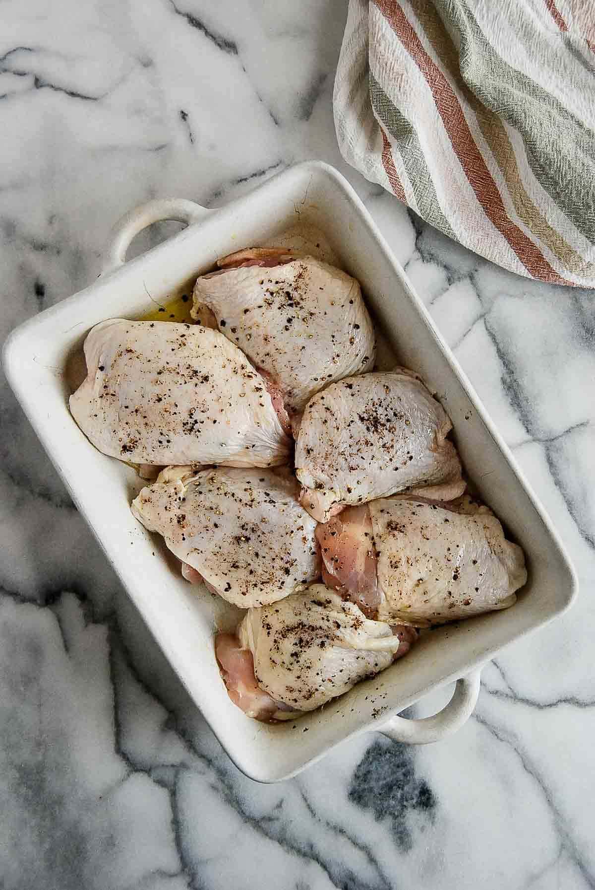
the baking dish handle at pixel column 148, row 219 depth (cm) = 62.9
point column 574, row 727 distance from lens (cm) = 73.3
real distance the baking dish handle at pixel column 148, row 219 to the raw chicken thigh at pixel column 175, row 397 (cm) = 10.8
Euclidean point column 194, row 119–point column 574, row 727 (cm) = 49.4
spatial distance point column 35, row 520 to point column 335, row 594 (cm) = 20.9
